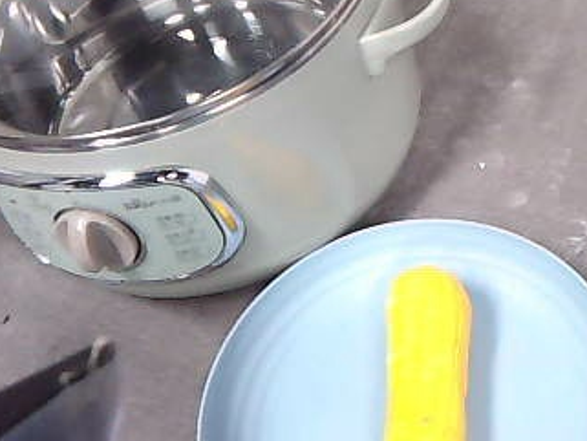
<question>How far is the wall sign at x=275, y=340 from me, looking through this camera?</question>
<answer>not found</answer>
<question>Where in the image can you see a plate?</question>
<answer>x=545, y=408</answer>
<question>Say which is nearer to the lens: the spot at pixel x=560, y=103 or the spot at pixel x=313, y=172.</question>
<answer>the spot at pixel x=313, y=172</answer>
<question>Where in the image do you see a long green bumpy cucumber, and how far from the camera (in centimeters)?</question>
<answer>no long green bumpy cucumber visible</answer>
